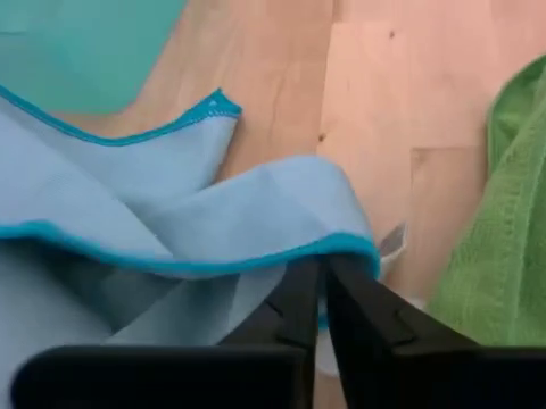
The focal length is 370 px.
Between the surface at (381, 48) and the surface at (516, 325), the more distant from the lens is the surface at (381, 48).
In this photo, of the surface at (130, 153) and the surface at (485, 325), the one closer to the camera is the surface at (485, 325).
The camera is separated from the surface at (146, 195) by 0.187 meters.
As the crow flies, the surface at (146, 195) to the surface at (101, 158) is 0.050 meters.
